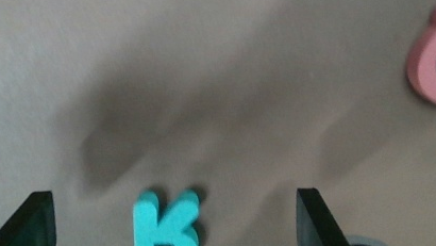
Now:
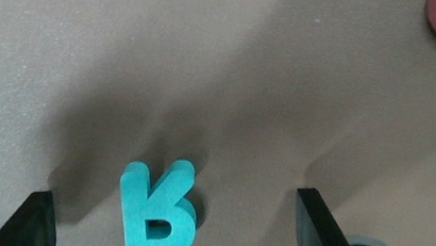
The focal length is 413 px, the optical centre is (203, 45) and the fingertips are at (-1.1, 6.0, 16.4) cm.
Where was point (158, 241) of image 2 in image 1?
out of view
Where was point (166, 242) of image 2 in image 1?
out of view
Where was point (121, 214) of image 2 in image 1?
[133, 238]
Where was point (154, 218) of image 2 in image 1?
[162, 243]
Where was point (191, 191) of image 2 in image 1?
[195, 219]
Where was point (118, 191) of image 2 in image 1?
[131, 218]
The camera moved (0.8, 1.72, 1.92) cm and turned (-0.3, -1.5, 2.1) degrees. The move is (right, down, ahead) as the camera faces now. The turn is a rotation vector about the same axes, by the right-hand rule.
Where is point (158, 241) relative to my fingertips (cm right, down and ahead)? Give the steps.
Match in image 1: out of view, so can't triangulate
Estimated depth ≈ 14.5 cm
Right of the camera = (x - centre x) * depth / focal length = (158 - 203) * 14.5 / 413 = -1.6 cm
Down from the camera = (y - centre y) * depth / focal length = (241 - 45) * 14.5 / 413 = 6.9 cm
From the fingertips = (right, down, depth) - fingertips = (-1.6, 6.9, 14.5) - (-1.1, 6.0, 16.4) = (-0.5, 0.9, -1.9) cm
Between the fingers? yes
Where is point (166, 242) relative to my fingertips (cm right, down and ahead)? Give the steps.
Match in image 1: out of view, so can't triangulate
Estimated depth ≈ 14.5 cm
Right of the camera = (x - centre x) * depth / focal length = (166 - 203) * 14.5 / 413 = -1.3 cm
Down from the camera = (y - centre y) * depth / focal length = (242 - 45) * 14.5 / 413 = 6.9 cm
From the fingertips = (right, down, depth) - fingertips = (-1.3, 6.9, 14.5) - (-1.1, 6.0, 16.4) = (-0.2, 0.9, -1.9) cm
Between the fingers? yes
